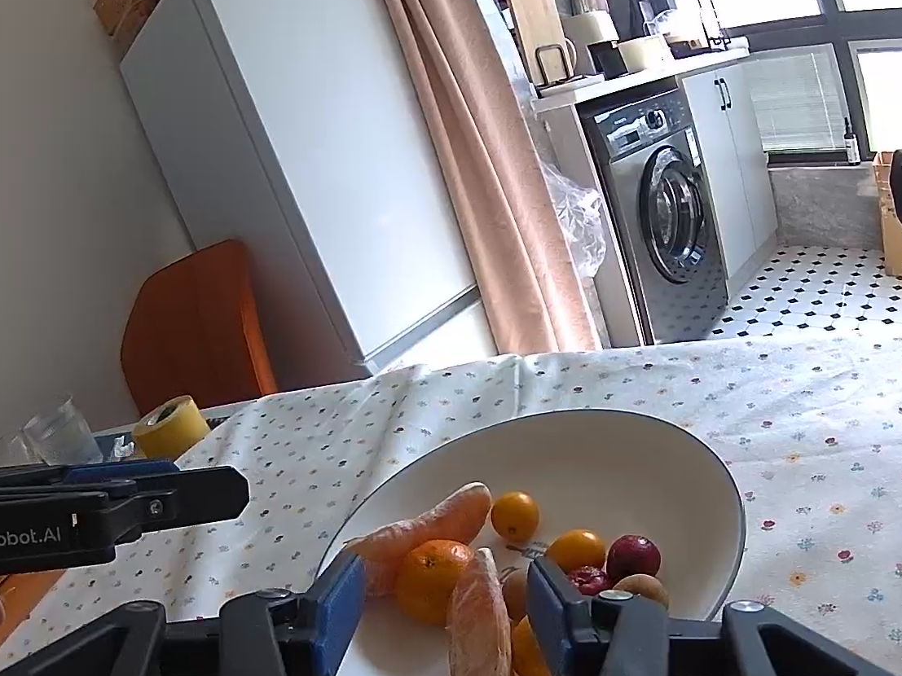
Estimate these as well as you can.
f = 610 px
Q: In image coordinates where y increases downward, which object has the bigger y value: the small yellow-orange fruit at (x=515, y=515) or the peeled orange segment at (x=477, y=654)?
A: The peeled orange segment.
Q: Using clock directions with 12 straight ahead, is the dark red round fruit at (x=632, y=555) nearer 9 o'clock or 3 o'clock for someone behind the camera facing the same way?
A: 3 o'clock.
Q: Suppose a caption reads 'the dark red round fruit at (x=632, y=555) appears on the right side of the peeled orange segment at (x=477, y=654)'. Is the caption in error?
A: No.
